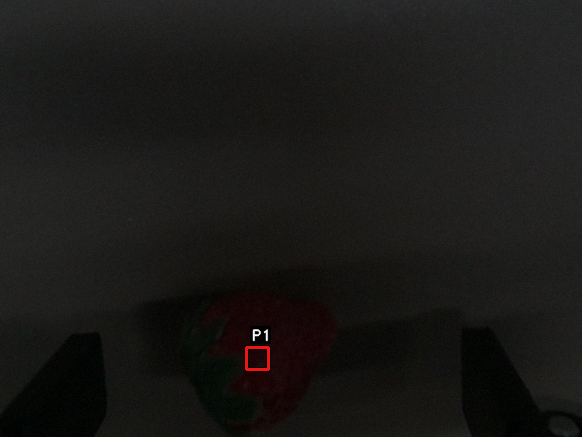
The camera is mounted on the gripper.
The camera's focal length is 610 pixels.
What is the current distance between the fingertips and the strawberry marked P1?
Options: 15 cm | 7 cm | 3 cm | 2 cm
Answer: 3 cm
